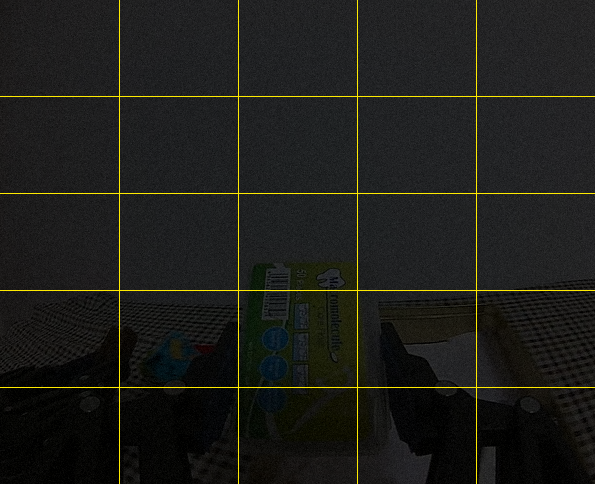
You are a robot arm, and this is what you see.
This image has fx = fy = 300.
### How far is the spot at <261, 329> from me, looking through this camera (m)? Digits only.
0.111

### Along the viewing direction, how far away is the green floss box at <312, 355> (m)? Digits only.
0.103

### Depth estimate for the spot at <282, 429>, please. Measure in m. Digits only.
0.087

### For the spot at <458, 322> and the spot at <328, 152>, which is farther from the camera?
spot at <328, 152>

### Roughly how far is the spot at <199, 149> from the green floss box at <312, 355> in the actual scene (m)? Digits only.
0.371

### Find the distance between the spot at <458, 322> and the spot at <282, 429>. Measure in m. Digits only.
0.291

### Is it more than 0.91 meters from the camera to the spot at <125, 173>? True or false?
false

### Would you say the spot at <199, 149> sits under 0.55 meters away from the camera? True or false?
true

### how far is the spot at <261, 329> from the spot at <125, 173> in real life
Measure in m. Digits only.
0.472

